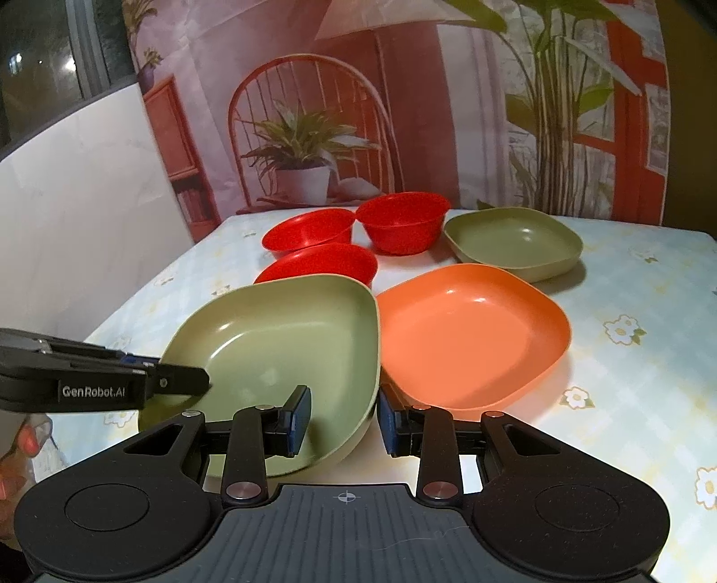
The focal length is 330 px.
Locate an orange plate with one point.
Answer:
[466,332]

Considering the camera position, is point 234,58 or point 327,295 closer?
point 327,295

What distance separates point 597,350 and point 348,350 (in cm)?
20.5

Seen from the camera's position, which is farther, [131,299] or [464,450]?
[131,299]

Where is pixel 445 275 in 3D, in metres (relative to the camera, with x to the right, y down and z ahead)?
(0.093, -0.035, 0.296)

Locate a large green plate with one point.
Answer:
[278,341]

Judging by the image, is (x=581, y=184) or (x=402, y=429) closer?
(x=402, y=429)

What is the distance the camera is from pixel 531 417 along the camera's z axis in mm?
188

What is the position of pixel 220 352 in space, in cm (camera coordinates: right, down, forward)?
(-8.2, 2.6, 21.0)

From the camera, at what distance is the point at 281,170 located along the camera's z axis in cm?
70.2

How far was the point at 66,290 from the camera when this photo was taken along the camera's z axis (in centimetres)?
86.2

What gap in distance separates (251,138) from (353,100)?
0.917 ft

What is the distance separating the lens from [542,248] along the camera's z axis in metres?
0.335

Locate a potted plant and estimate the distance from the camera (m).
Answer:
[305,170], 0.673 m

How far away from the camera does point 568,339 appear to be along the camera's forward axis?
19.0 cm

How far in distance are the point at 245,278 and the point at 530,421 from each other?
37.4cm

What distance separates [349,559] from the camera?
4.0 cm

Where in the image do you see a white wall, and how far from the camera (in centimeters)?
(67, 202), 77.4 centimeters

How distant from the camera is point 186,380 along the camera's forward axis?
0.571 ft

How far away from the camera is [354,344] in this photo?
18.8 centimetres

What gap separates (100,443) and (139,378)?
0.192 meters
